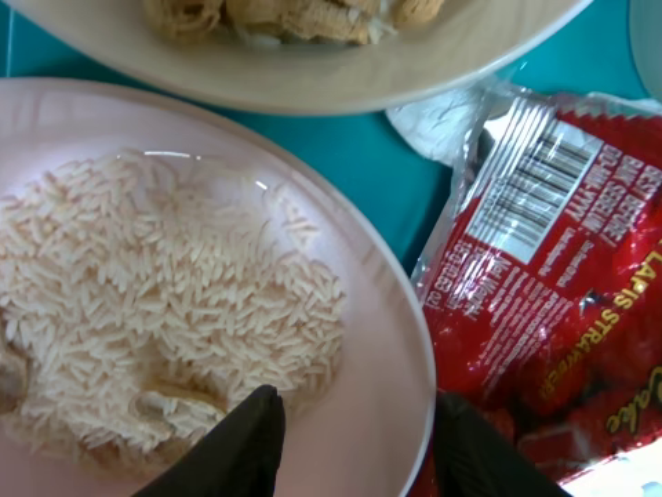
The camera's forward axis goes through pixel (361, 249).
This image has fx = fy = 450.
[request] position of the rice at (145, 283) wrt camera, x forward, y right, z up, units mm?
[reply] [108, -52, -8]
